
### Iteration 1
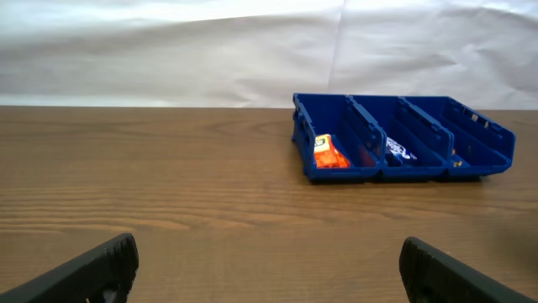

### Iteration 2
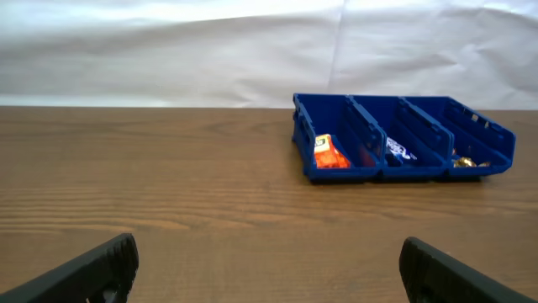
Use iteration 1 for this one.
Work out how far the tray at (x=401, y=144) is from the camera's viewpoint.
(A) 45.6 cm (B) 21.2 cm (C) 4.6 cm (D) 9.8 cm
A
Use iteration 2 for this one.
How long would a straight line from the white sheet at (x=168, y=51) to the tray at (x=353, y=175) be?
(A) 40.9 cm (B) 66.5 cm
A
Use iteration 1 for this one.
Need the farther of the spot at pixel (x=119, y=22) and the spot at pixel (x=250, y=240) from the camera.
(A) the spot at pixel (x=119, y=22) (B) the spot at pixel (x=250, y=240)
A
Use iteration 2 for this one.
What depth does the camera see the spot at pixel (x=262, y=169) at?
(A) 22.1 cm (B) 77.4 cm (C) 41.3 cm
C
